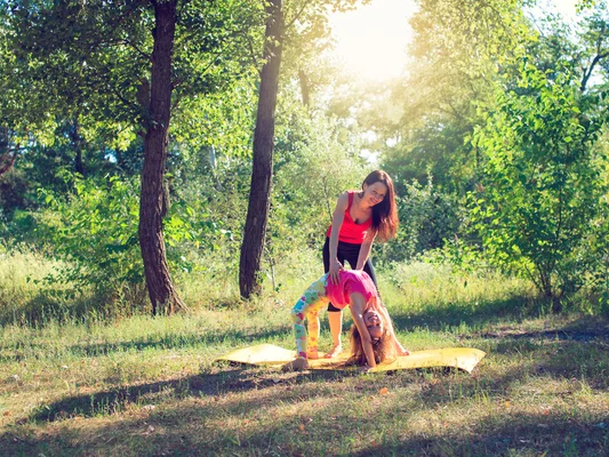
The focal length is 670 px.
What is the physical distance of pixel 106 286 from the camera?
38.9 feet

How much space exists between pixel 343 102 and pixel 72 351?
4617cm

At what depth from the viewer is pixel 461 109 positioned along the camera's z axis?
3410 centimetres

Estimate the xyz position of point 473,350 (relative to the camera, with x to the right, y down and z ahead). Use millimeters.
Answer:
(1763, 1269, 7019)

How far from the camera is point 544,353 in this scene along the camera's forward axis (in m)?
7.06

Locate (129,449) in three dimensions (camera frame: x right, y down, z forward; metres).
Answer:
(-1.16, 1.47, 4.48)

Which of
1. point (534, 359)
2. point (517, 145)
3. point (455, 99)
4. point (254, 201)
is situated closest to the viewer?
point (534, 359)

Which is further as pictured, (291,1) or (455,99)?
(455,99)

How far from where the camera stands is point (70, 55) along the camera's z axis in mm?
10423

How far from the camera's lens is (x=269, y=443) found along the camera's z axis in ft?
14.8

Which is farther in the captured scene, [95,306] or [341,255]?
[95,306]

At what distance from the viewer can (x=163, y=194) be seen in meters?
12.0

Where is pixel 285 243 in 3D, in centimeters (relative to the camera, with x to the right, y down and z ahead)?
(-42, 33, 1452)

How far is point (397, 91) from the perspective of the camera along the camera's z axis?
1402 inches

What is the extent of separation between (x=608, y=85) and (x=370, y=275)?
509cm

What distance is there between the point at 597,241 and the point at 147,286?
7.17 meters

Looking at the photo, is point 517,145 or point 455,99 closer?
point 517,145

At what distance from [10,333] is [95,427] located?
18.0 ft

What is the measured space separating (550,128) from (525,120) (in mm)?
413

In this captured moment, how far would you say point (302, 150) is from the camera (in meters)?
21.7

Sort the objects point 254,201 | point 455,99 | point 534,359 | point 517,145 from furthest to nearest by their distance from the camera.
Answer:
point 455,99 → point 254,201 → point 517,145 → point 534,359

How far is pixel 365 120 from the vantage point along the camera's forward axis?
178 ft

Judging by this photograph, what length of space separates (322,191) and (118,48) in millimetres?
9843
